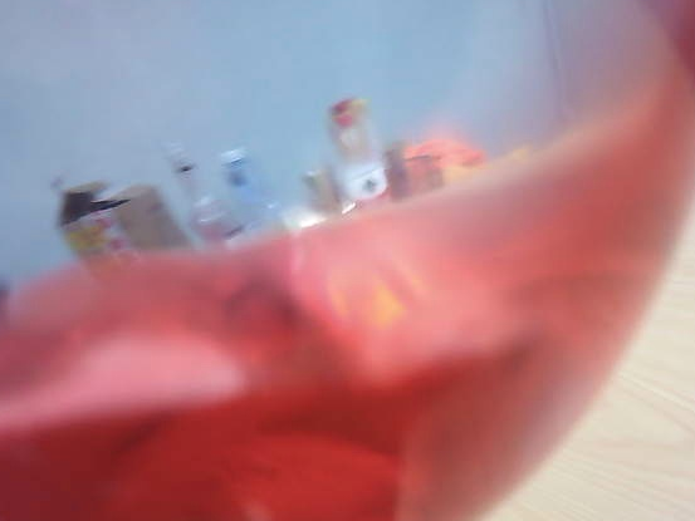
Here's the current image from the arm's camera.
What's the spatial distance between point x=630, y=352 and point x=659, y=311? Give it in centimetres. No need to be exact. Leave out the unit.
7
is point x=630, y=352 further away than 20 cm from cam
Yep
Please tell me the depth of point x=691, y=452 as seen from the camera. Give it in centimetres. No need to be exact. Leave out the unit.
35
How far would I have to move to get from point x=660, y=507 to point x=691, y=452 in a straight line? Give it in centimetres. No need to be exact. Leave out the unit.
5
